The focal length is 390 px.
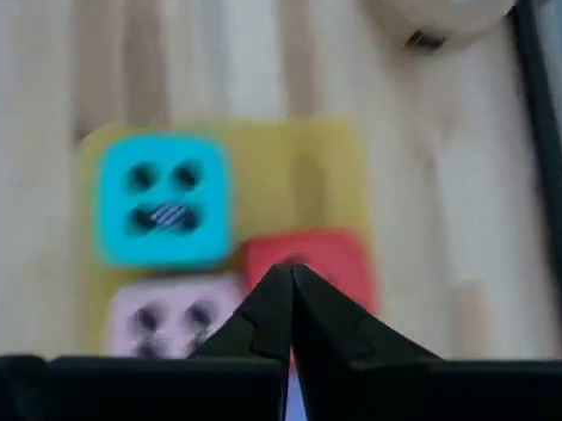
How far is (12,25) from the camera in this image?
11.85 inches

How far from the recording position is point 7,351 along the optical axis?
26.8 centimetres

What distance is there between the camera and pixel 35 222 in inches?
11.17

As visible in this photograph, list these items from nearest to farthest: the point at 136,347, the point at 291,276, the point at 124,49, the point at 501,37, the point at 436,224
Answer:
the point at 291,276
the point at 136,347
the point at 124,49
the point at 436,224
the point at 501,37

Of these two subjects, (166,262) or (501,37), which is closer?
(166,262)

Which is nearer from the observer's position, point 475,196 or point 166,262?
point 166,262

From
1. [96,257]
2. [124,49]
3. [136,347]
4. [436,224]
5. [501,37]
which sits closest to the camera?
[136,347]

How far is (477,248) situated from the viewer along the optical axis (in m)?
0.348

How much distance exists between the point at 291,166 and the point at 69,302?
0.204m

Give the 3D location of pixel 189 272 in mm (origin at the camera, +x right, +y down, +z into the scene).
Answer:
(-57, 38, 236)

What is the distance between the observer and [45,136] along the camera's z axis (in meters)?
0.294

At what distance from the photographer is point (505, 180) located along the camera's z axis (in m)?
0.362

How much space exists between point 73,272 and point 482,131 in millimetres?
370

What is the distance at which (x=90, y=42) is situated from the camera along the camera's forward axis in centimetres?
31.1

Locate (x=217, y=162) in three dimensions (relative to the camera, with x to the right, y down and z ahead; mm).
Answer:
(-39, -29, 234)

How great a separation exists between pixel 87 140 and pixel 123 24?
0.105 m

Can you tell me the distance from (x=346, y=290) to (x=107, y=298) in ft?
0.587

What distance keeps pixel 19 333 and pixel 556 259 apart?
44.6 cm

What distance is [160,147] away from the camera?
22.9cm

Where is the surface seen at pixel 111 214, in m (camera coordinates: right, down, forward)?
(-0.099, 0.002, 0.219)

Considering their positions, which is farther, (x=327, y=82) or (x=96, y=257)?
(x=327, y=82)

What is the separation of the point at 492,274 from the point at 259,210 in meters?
0.209

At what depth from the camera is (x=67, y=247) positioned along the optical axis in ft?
0.937
